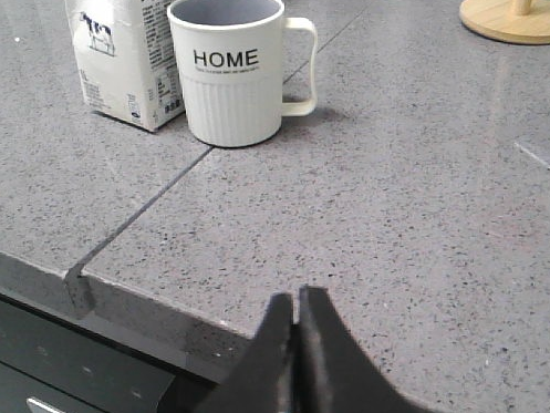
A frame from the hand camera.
How far from the camera would you say the spot at pixel (406,69) is? Round it.
0.52 m

How far are the spot at pixel (406,69) and the spot at pixel (175,96) from each other? Round it.
0.22 m

Of the spot at pixel (110,127) and the spot at pixel (169,259), is the latter farther from the camera? Yes or no?
no

How far away does the spot at pixel (175,96) sit from the point where this was shot? Round it.
0.44 m

Tell me if the spot at pixel (263,271) is nearer to the camera than 0.2 m. Yes or no?
no

How far away does the spot at pixel (543,322) sit from the point where this was shot? Round it.
0.28 m

From where this photo was taken, how far away is the spot at pixel (275,317)? Round it.
0.10 m

The spot at pixel (169,259) is how far from the spot at pixel (543,322)? Round it.
0.21 m

